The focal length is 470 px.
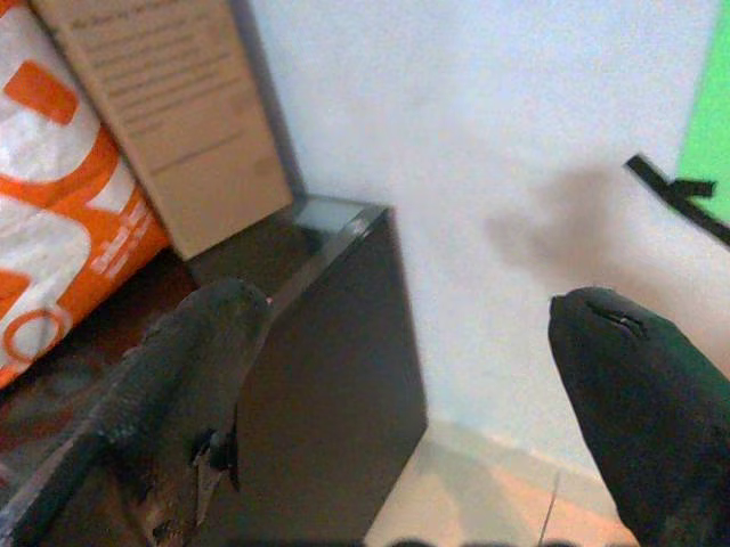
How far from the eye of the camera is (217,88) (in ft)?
1.749

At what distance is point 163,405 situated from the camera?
0.061 metres

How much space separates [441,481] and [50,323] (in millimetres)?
687

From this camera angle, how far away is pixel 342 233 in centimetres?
58.9

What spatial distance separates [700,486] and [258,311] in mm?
78

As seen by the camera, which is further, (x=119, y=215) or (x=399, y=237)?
(x=399, y=237)

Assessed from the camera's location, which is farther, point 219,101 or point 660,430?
point 219,101

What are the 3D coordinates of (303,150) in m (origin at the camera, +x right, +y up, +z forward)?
(-0.093, 0.174, 0.664)

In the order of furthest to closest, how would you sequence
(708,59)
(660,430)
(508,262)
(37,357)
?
(508,262)
(37,357)
(708,59)
(660,430)

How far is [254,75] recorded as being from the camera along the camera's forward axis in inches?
24.43

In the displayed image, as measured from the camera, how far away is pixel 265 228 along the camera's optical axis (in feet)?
2.051

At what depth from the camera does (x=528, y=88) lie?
1.462 ft

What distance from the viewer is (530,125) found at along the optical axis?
0.467 m

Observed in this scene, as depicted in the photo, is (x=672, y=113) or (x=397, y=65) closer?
(x=672, y=113)

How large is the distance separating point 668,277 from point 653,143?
150 millimetres

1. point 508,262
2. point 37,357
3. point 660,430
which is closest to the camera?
point 660,430

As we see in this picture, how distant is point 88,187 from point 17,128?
79mm

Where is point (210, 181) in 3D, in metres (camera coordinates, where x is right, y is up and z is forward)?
(-0.194, 0.111, 0.567)

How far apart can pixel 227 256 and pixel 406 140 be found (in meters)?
0.265

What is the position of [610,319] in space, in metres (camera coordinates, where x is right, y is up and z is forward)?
(0.043, -0.008, 0.082)

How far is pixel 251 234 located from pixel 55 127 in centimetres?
24.2

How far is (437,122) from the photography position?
1.715 feet

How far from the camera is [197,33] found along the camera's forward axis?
0.501 m
